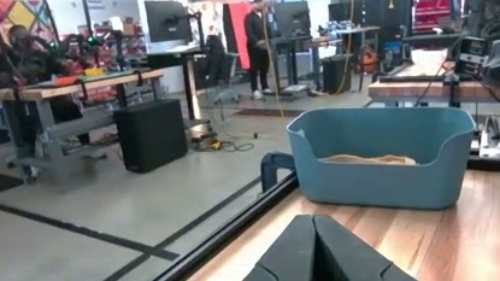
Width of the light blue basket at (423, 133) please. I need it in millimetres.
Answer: Approximately 247 mm.
